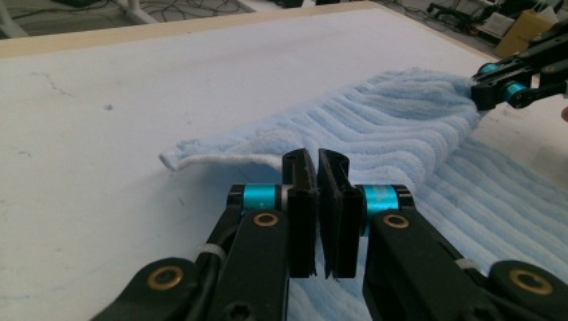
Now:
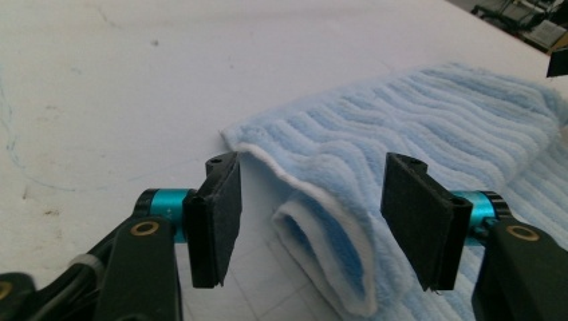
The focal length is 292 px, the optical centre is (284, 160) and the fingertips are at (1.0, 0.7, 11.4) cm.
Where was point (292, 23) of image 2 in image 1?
[248, 62]
